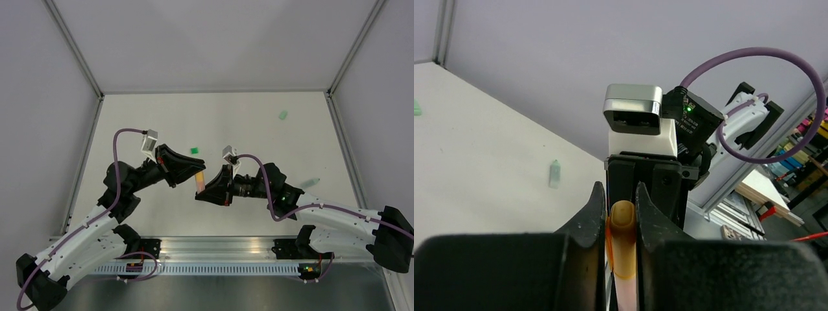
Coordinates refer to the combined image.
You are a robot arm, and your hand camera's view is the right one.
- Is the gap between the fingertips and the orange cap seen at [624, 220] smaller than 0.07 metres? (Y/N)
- Y
